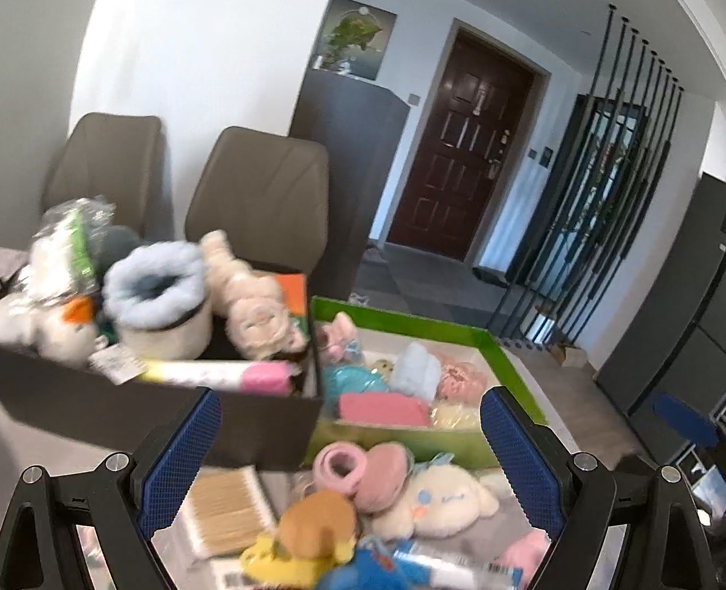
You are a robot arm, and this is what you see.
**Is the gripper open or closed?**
It is open.

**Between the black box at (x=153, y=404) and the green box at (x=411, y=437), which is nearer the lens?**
The black box

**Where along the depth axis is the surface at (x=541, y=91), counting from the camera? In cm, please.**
Approx. 237.9 cm

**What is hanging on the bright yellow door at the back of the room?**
The door at the back is dark brown, not bright yellow, and it's not clear what, if anything, is hanging on it.

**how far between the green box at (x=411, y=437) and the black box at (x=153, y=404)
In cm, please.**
Approx. 20.8 cm

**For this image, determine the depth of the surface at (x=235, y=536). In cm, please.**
Approx. 19.8 cm

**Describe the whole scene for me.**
A table in a home is covered with plush toys and small items, some loose and some in a dark box and a green-edged box. Two chairs stand behind the table against a pale wall. Further back there are a dark brown door, a row of thin black vertical poles and dark cabinets.

